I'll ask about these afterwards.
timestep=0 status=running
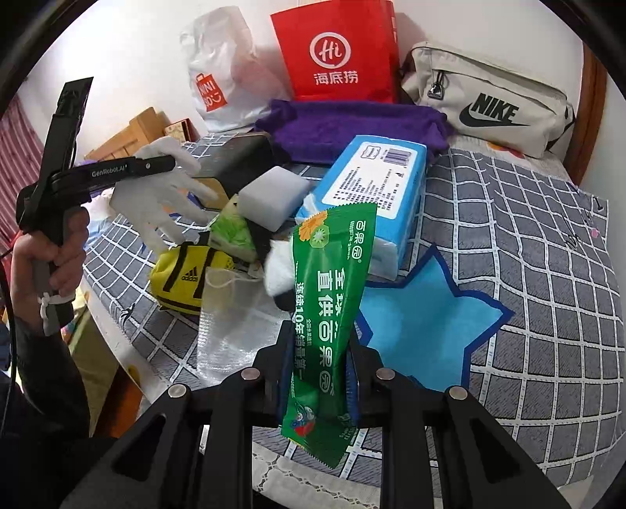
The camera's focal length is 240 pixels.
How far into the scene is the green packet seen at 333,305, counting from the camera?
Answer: Roughly 10.1 cm.
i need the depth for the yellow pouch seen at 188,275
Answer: Roughly 22.7 cm.
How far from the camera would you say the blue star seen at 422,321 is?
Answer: Roughly 17.9 cm.
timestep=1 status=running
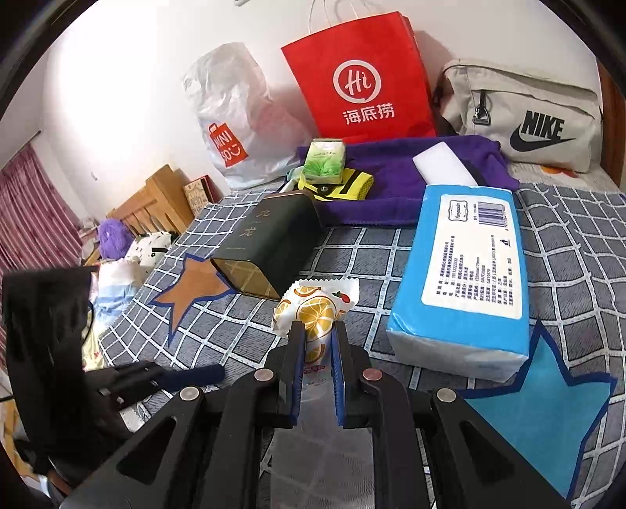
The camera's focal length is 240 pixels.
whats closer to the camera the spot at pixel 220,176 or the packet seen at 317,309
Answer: The packet seen at 317,309.
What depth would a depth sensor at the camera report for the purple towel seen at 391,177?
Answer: Roughly 34.6 cm.
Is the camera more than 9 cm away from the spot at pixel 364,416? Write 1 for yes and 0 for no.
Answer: 0
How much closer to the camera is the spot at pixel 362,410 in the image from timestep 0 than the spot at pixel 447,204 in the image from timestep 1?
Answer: 11.1 cm.
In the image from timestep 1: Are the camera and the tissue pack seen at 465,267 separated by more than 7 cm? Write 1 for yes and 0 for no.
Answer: 1
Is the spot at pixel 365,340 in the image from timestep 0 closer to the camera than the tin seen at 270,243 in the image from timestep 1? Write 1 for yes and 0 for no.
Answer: 1
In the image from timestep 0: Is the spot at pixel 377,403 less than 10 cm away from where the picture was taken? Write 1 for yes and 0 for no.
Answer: 1
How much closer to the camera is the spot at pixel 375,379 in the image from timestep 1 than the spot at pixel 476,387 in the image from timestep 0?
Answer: 6.0 cm.
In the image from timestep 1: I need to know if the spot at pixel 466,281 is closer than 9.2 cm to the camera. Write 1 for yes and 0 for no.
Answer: 0
